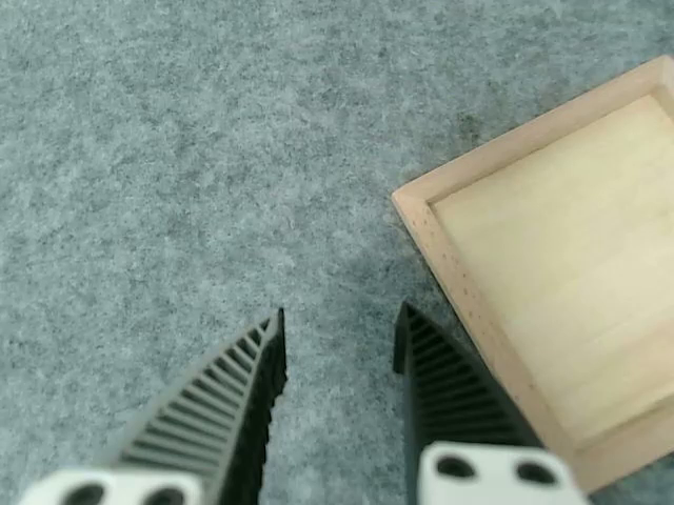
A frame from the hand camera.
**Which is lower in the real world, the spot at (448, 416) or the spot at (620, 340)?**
The spot at (620, 340)

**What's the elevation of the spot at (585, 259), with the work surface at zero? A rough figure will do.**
About 0.00 m

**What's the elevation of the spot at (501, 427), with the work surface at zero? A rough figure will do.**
About 0.09 m

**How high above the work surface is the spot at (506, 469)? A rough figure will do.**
About 0.10 m

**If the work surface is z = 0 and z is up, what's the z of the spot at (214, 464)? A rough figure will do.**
About 0.10 m

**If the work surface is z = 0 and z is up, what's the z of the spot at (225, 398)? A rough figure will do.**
About 0.09 m

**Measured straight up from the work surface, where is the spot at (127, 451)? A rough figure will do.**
About 0.10 m

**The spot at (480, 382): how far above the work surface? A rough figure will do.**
About 0.08 m

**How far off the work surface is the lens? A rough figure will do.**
About 0.18 m

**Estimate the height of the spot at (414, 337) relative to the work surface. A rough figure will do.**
About 0.06 m

